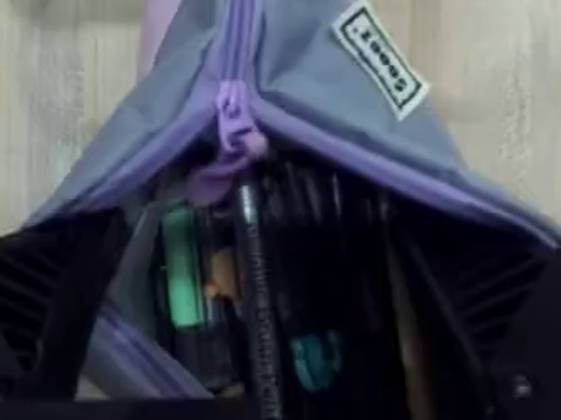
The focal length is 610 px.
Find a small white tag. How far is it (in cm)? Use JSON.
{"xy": [357, 29], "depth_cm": 19.4}
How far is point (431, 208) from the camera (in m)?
0.184
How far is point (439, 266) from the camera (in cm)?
17.2
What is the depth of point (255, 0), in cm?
18.6
